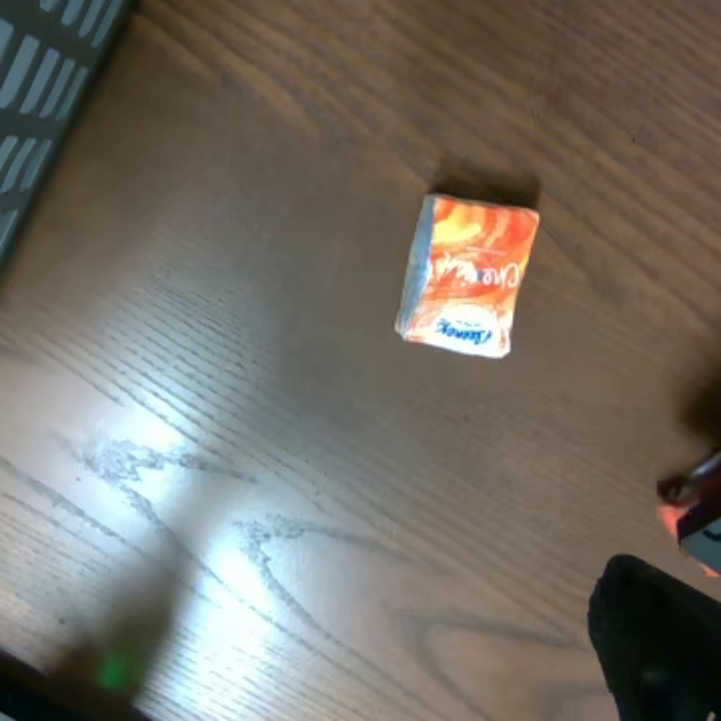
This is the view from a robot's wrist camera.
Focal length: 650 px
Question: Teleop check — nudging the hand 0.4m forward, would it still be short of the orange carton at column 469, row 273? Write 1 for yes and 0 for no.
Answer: 0

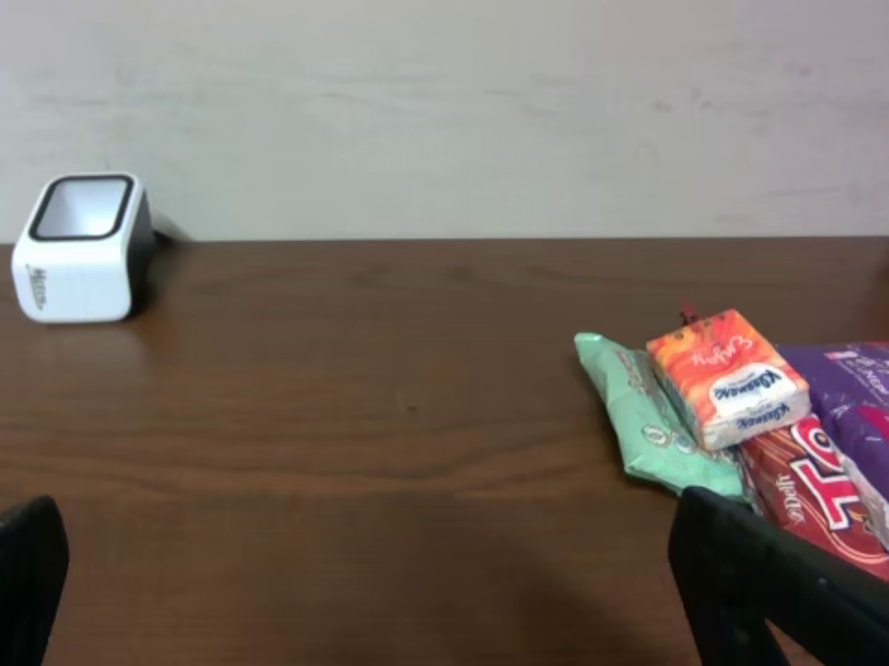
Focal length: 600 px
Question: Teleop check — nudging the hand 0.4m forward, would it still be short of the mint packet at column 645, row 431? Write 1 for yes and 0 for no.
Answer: 0

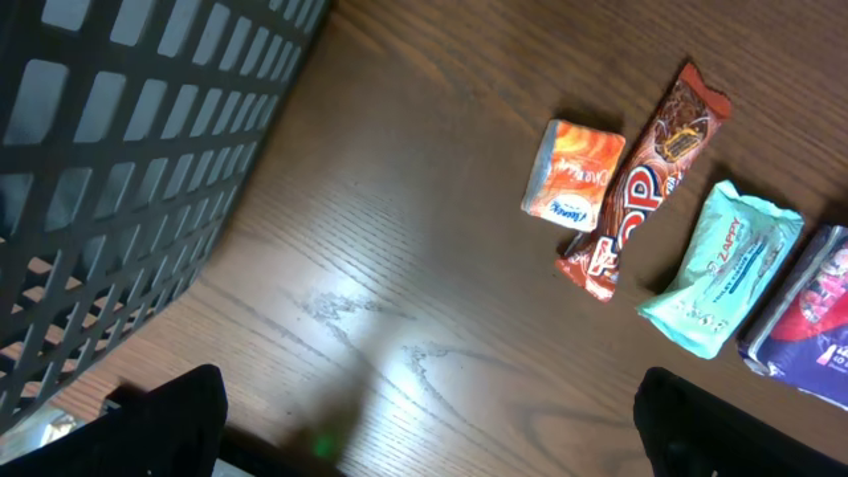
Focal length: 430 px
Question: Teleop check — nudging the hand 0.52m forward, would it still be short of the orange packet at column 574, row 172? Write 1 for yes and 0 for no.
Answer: 0

